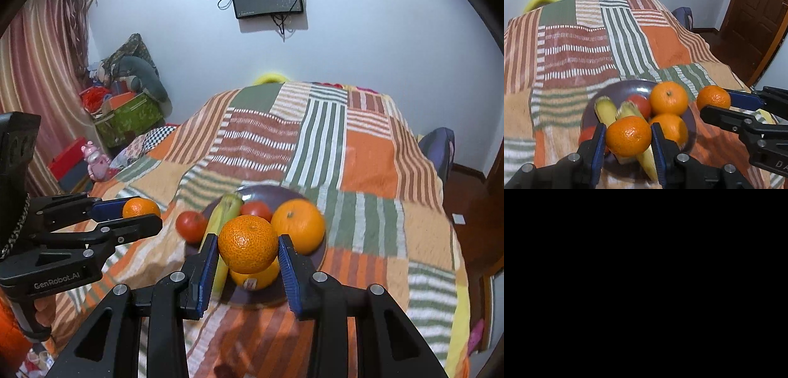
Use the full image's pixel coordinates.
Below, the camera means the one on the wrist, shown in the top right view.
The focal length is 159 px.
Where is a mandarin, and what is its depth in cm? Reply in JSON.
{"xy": [628, 136], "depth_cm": 10.0}
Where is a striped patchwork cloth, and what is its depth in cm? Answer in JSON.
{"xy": [577, 55], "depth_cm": 36.3}
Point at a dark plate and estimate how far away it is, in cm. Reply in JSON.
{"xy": [691, 124], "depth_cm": 25.6}
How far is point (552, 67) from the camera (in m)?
0.34
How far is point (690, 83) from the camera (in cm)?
33.8
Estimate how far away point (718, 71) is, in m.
0.40
